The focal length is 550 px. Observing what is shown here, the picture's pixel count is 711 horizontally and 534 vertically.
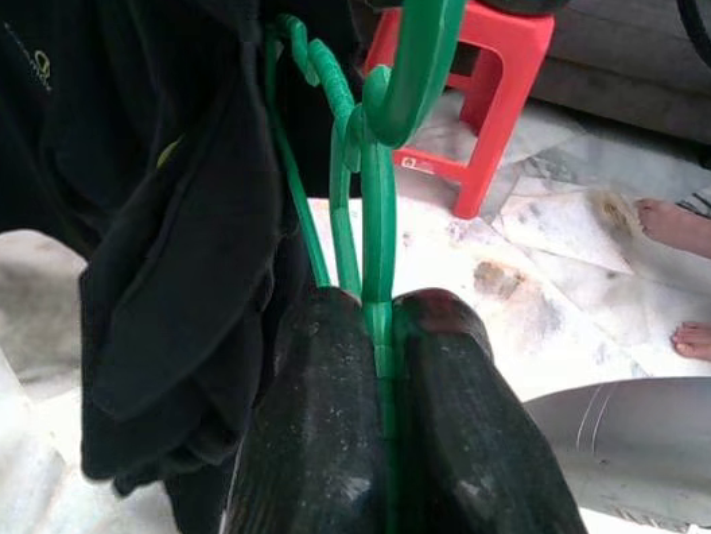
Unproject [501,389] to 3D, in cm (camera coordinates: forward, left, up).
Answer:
(6.7, -1.8, -1.5)

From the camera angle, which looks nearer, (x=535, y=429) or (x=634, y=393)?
(x=535, y=429)

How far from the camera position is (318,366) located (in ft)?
0.23

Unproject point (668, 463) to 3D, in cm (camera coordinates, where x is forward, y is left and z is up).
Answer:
(34.2, -19.5, -12.3)

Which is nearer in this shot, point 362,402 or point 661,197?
point 362,402

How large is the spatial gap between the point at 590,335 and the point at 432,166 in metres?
0.47

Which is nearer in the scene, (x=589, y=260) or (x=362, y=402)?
(x=362, y=402)

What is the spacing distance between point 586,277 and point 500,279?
0.21 m

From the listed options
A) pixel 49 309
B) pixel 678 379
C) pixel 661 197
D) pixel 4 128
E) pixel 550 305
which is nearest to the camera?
pixel 678 379

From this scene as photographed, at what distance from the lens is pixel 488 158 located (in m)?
1.11

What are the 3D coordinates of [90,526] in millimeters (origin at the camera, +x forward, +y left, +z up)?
(718, 362, -355)

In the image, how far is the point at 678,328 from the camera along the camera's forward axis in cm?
116.4

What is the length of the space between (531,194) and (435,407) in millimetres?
1339

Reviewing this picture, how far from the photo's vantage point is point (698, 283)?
126.9cm

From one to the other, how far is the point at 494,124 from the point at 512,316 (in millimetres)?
375

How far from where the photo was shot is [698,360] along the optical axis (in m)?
1.13

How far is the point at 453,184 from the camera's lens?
1.28 meters

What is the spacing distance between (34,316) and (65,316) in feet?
0.15

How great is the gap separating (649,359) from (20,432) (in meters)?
1.13

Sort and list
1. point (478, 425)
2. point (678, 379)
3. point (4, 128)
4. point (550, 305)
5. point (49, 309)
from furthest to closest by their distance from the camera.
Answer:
1. point (550, 305)
2. point (49, 309)
3. point (4, 128)
4. point (678, 379)
5. point (478, 425)

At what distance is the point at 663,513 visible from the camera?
355 millimetres

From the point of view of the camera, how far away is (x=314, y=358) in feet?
0.23

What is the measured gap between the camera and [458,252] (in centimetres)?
116.3
